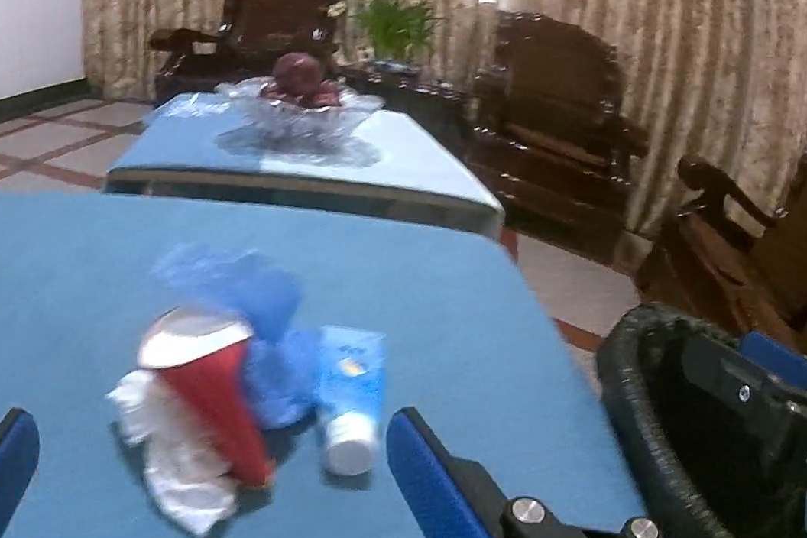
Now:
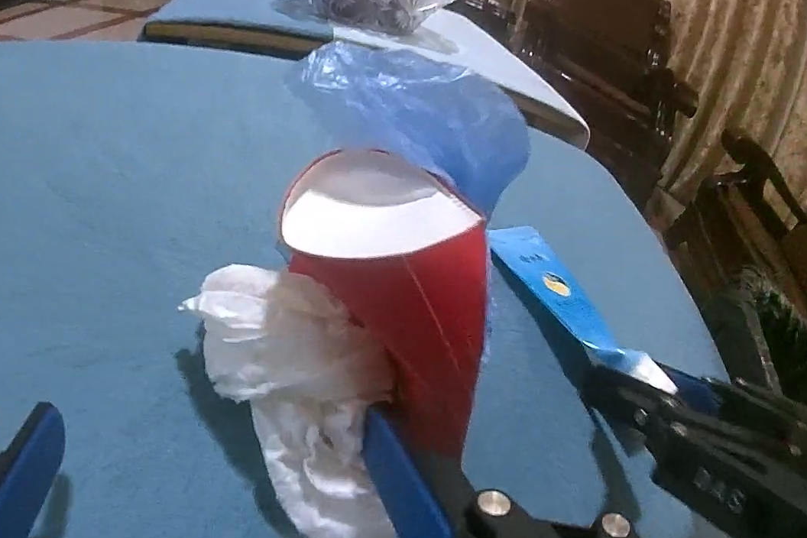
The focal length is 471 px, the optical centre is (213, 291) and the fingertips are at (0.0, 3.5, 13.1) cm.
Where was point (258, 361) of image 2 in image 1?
[137, 422]
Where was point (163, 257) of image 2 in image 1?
[102, 370]
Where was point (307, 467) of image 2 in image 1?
[168, 477]
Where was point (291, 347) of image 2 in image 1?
[152, 418]
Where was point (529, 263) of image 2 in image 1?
[343, 352]
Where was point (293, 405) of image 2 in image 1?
[155, 444]
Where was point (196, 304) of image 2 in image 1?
[114, 394]
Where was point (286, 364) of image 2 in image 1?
[151, 427]
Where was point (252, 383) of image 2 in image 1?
[135, 434]
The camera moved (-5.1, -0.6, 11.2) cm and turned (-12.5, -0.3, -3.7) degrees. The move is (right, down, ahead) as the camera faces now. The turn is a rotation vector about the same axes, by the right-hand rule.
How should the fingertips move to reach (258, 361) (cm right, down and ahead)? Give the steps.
In image 1: (137, 422)
Lens distortion: small
With the camera's turn undone = (137, 422) rotated by (12.5, 0.3, 3.7) degrees = (137, 311)
Parallax in x = 137 - 258 = -121 px
Pixels from centre = 137 - 213 = -76 px
Depth = (focal length * move right - pixels from centre * move ahead) / parallax = (471 * (-5.1) - (-76) * 11.2) / (-121) = (-2402.1 - (-851.2)) / (-121) = -1550.9 / (-121) = 12.8 cm
Right of the camera = (x - centre x) * depth / focal length = (258 - 213) * 12.8 / 471 = 1.2 cm
Down from the camera = (y - centre y) * depth / focal length = (361 - 291) * 12.8 / 471 = 1.9 cm
Offset = (right, down, depth) - fingertips = (1.2, 1.9, 12.8) - (0.0, 3.5, 13.1) = (1.2, -1.6, -0.3) cm
If I closed now, would that point be between the fingertips? maybe
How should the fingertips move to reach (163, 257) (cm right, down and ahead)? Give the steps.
In image 1: (102, 370)
Lens distortion: too large to triangulate
Depth by eye ≈ 19.5 cm
Right of the camera = (x - centre x) * depth / focal length = (163 - 213) * 19.5 / 471 = -2.1 cm
Down from the camera = (y - centre y) * depth / focal length = (257 - 291) * 19.5 / 471 = -1.4 cm
Offset = (right, down, depth) - fingertips = (-2.1, -1.4, 19.5) - (0.0, 3.5, 13.1) = (-2.1, -4.9, 6.4) cm
If I closed now, would that point be between the fingertips? no
